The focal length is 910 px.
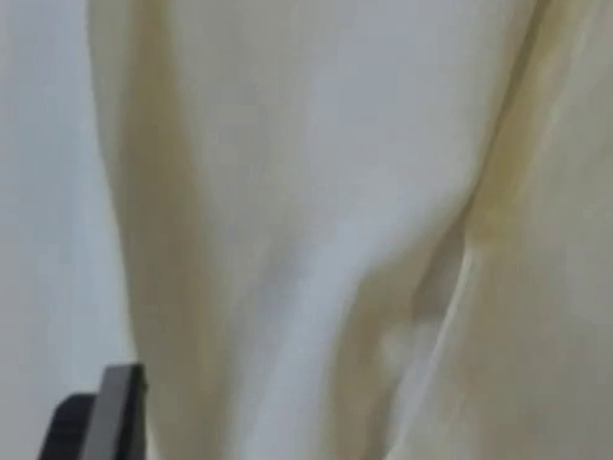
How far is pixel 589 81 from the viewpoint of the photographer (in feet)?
0.815

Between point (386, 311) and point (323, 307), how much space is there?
1.7 cm

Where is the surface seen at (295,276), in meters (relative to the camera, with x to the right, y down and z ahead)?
(-0.003, 0.012, 0.243)

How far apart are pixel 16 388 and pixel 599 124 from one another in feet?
0.552

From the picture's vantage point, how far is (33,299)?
0.760ft

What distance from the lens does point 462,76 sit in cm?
24.3

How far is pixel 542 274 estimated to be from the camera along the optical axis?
25.3 centimetres

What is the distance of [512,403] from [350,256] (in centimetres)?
6.3

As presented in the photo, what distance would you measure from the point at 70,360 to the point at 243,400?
48mm

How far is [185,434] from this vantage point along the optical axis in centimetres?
24.2

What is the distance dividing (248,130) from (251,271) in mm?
37

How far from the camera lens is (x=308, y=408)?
0.248m

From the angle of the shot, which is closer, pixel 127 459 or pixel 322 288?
pixel 127 459

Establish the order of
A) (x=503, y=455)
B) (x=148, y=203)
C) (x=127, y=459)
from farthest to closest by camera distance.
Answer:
1. (x=503, y=455)
2. (x=148, y=203)
3. (x=127, y=459)

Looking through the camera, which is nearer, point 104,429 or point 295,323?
point 104,429

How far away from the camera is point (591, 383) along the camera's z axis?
26.0cm

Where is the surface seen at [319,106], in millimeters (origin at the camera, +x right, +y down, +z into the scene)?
(3, -31, 238)

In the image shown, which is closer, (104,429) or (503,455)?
(104,429)

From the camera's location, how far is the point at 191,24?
0.230 m

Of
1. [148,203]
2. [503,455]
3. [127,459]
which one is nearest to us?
[127,459]

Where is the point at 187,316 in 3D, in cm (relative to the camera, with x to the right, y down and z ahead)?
(-3.1, 2.3, 23.8)

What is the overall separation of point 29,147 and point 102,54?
0.030 metres

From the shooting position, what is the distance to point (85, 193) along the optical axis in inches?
9.09
